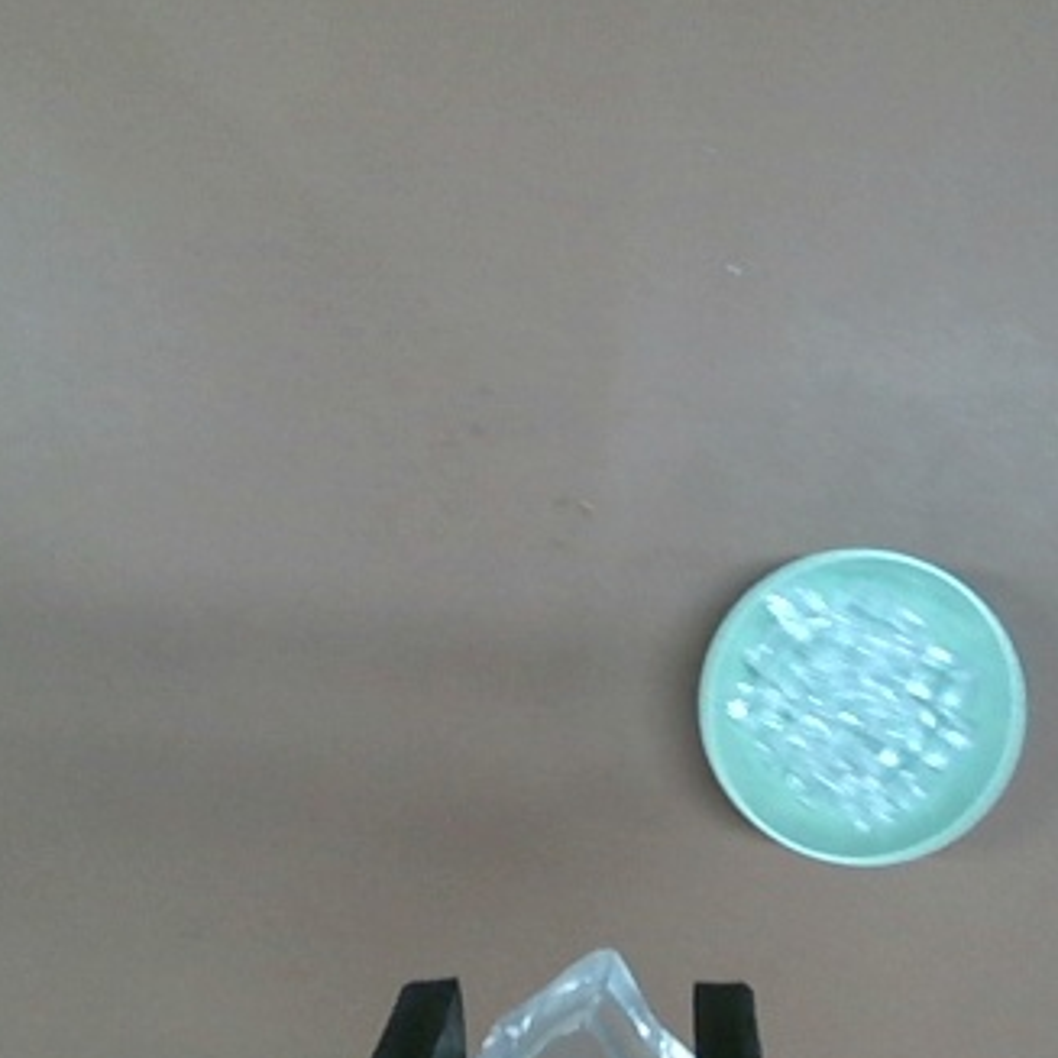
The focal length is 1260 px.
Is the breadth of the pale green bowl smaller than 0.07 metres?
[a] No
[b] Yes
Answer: [a] No
